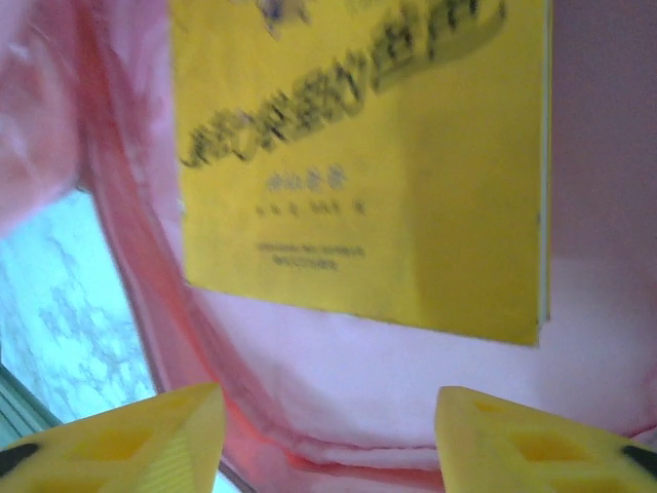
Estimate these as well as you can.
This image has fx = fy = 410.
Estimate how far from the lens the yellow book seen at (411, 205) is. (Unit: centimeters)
~10.2 centimeters.
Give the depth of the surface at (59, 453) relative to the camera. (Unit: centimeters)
~6.2 centimeters.
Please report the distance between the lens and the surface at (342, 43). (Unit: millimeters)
~111 millimeters.
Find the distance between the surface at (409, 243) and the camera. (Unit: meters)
~0.102 meters.
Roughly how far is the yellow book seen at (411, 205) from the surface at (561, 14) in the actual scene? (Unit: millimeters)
~74 millimeters.
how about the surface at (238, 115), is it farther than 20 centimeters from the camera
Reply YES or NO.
NO.
